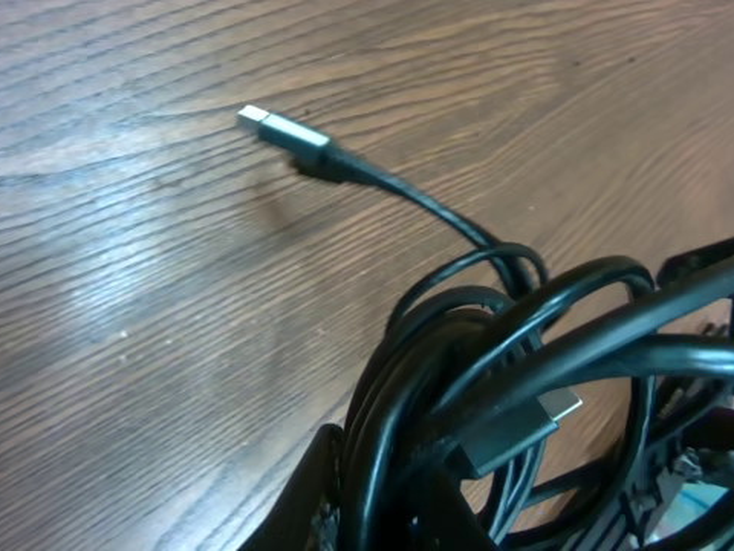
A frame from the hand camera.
Identify the one closer to the camera: the point at (490, 130) or the point at (584, 104).
=> point at (490, 130)
What's the z-distance of the point at (326, 98) from the camera? In cm, please. No need to be exact. Digits only.
=> 28
dist the point at (326, 98) to the point at (31, 515)? In cm, please. No need to be exact. Digits only.
=> 24
Camera-to-point at (334, 443) range? In cm, please. No need to be exact. Digits only.
=> 8
